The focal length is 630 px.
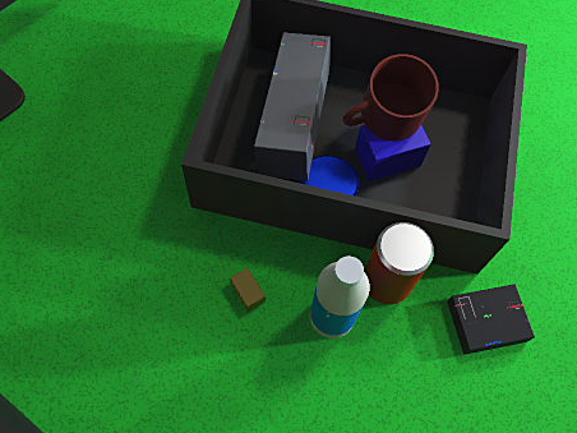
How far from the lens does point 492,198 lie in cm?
81.7

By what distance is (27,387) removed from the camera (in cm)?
75.9

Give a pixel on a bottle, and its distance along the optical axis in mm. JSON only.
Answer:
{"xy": [338, 298], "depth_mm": 679}

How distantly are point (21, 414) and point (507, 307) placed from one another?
60.3 centimetres

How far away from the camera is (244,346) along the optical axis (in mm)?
791

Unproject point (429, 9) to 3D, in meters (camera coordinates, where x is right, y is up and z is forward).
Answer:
(0.234, 0.343, 1.039)

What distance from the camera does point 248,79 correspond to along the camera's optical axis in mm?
960

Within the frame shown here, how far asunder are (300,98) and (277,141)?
0.250ft

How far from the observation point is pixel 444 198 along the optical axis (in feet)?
2.912

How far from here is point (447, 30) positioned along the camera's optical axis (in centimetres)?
86.6

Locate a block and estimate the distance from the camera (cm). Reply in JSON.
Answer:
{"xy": [247, 289], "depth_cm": 79.8}

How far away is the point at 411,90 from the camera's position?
2.829 feet

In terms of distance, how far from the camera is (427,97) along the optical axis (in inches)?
32.58

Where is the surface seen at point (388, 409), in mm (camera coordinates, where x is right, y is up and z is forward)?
(122, -234, 766)
